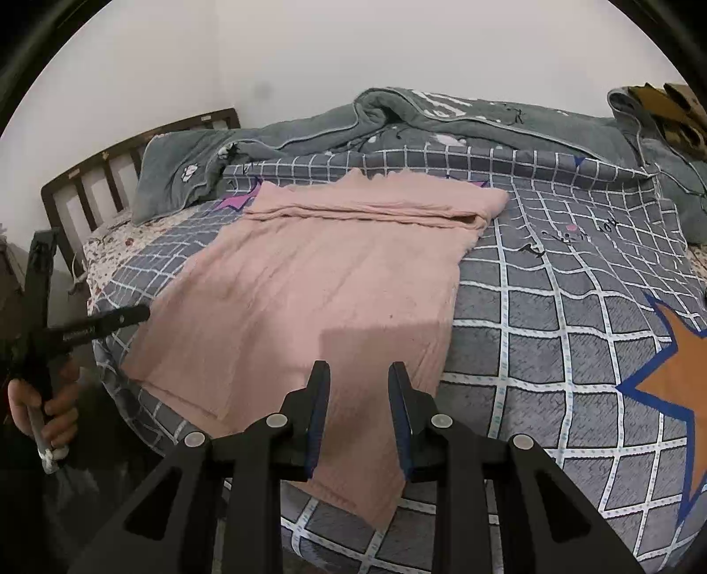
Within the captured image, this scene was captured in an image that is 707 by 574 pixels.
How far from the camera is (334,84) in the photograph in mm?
786

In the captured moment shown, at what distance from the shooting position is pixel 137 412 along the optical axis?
18.0 centimetres

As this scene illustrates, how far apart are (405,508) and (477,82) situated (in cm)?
99.3

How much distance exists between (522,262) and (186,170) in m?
0.912

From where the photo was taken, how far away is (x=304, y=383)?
0.516ft

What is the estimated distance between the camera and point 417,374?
0.141 metres

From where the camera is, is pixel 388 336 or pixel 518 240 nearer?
pixel 388 336

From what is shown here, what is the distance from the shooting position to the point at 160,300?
0.256 metres

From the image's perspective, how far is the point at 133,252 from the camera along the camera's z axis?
0.449 meters

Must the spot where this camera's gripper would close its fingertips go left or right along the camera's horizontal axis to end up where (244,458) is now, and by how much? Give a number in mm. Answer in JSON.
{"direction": "left", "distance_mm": 32}

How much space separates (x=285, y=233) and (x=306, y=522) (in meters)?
0.287

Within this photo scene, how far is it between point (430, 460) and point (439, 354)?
87 mm

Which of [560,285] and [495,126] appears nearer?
[560,285]

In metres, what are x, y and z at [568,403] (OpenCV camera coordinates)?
(0.113, 0.055, 0.107)

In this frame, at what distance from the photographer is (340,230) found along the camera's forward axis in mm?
297

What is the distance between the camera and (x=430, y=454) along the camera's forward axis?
2.65 inches

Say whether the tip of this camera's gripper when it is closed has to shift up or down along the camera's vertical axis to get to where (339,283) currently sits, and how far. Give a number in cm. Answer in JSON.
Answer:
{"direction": "up", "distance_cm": 5.0}

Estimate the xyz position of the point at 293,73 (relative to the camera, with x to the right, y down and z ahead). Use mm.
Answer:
(-266, -925, 799)

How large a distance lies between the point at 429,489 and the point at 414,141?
55.7cm

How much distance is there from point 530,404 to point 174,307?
12.30 inches

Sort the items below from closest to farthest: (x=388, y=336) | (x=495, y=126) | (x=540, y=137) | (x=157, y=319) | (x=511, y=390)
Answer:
1. (x=511, y=390)
2. (x=388, y=336)
3. (x=157, y=319)
4. (x=540, y=137)
5. (x=495, y=126)

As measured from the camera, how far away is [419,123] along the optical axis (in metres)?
0.476

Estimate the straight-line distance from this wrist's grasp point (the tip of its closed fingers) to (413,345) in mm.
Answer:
40

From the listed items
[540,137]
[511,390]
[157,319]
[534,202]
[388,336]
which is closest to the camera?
[511,390]

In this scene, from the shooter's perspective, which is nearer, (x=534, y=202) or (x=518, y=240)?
(x=518, y=240)

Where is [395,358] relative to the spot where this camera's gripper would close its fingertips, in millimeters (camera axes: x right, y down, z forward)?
(19, -4, 22)

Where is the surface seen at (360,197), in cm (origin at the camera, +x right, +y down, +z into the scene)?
(0.2, -13.9, 34.8)
